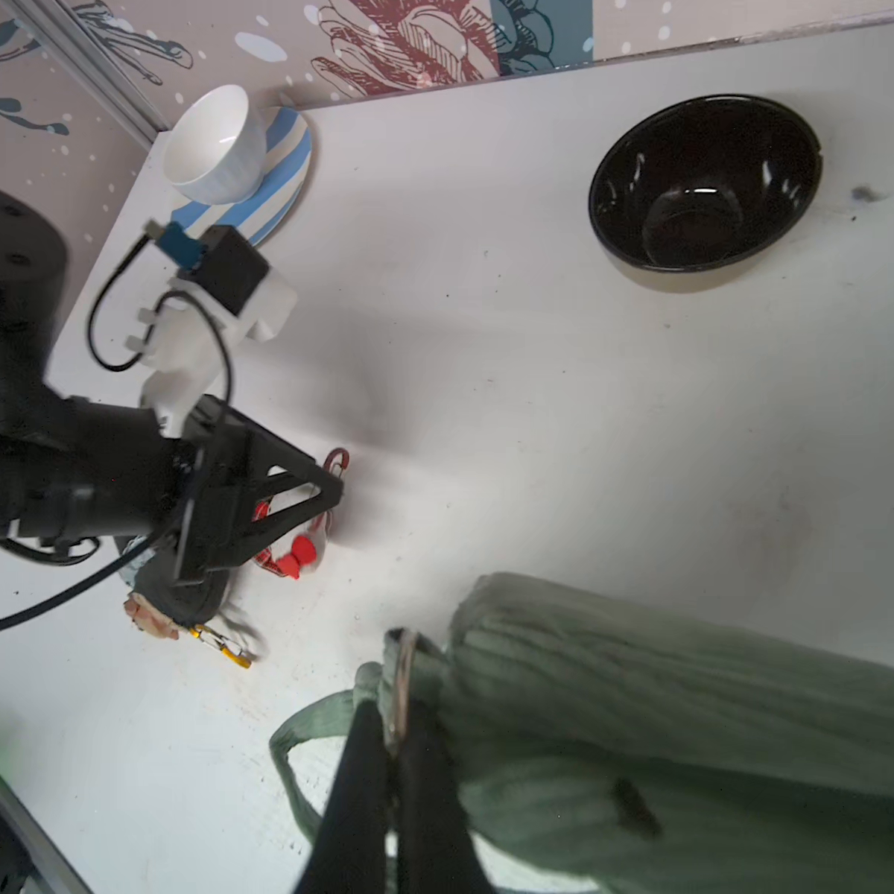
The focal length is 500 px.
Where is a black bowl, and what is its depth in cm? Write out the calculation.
Pixel: (707, 181)
Edge pixels: (678, 103), (731, 262)
Size in the image = sqrt((731 - 678)**2 + (262 - 103)**2) = 168 px
Real size ~ 9.7 cm
Distance = focal length * real size / size in the image = 500 * 9.7 / 168 = 28.9 cm
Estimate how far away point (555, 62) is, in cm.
46.2
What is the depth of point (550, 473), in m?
0.328
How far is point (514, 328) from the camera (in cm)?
37.2
